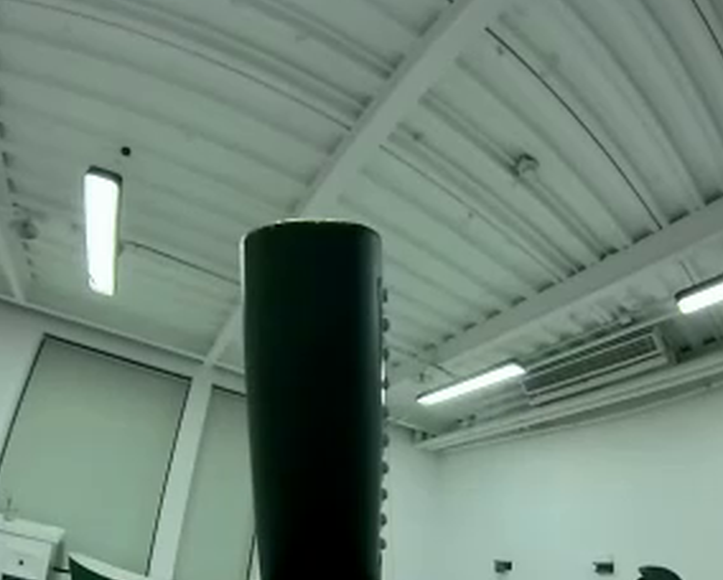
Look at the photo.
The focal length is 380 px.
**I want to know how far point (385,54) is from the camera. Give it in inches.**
62.9 in from the camera.

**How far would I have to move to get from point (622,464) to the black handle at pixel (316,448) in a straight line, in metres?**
Roughly 3.912 m in a straight line.

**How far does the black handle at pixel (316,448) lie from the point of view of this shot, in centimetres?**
About 6.8 cm from the camera.

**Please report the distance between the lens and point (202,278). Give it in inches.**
Roughly 111.4 in from the viewpoint.

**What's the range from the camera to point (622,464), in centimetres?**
285.5 cm, roughly.

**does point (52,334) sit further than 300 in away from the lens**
no

